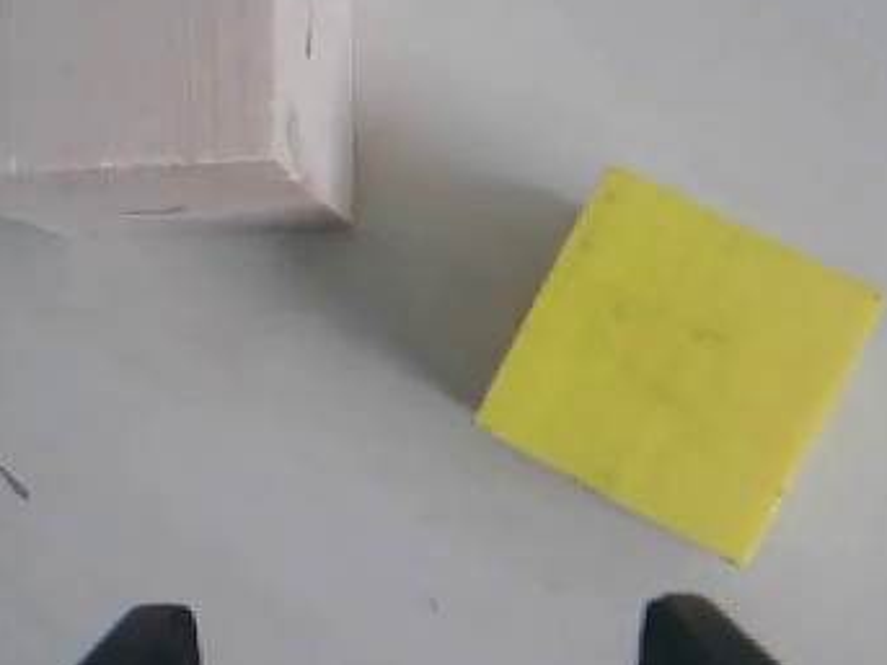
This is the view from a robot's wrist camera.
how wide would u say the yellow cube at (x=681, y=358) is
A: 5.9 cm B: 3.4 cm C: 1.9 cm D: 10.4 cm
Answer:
A: 5.9 cm
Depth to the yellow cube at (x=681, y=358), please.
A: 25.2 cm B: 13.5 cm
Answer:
A: 25.2 cm
